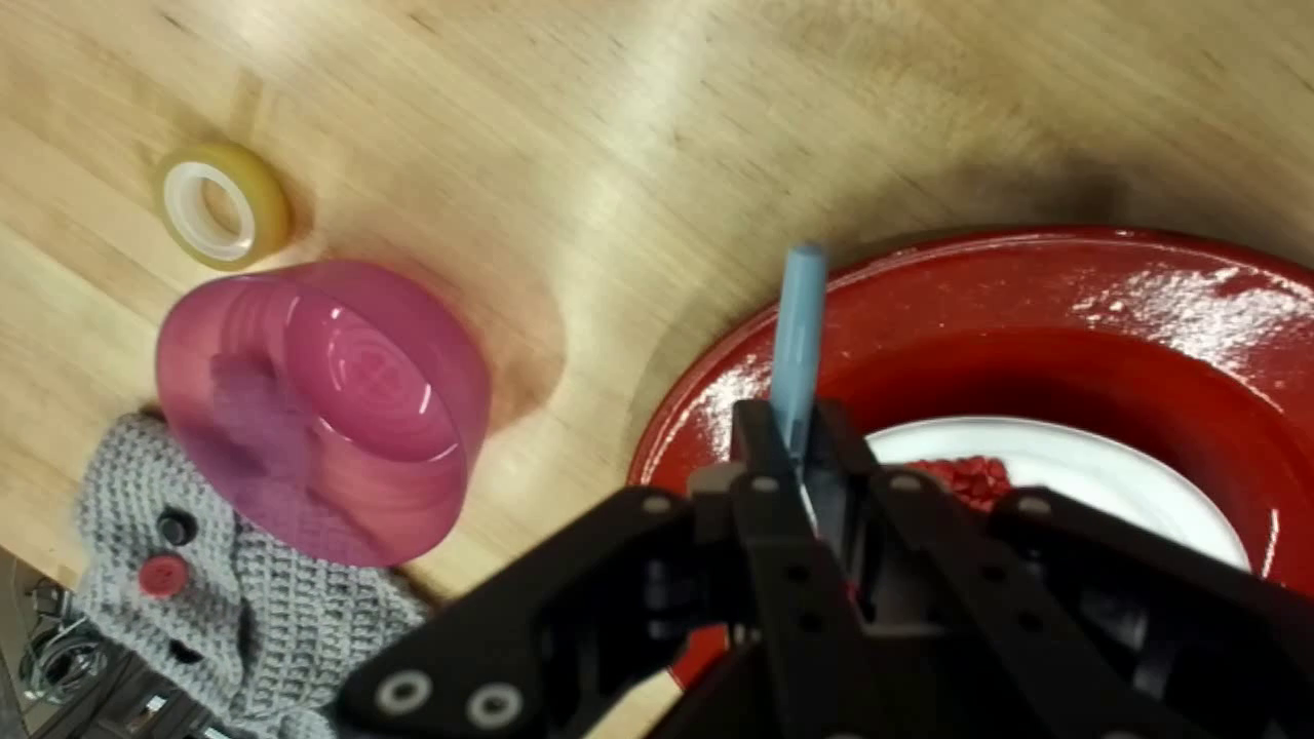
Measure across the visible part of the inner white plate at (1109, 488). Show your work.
Real size ~ 9.3 cm
Opposite edges: (907, 423), (1226, 519)
Apparent size = sqrt((1226 - 907)**2 + (519 - 423)**2) = 333 px
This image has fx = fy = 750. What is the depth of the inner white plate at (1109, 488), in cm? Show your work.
Distance from the camera = focal length * real size / apparent size = 750 * 9.3 / 333 = 20.9 cm
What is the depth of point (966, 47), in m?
0.195
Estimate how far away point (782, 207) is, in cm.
22.6
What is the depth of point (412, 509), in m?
0.294
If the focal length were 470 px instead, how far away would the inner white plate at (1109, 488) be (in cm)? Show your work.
Distance from the camera = focal length * real size / apparent size = 470 * 9.3 / 333 = 13.1 cm
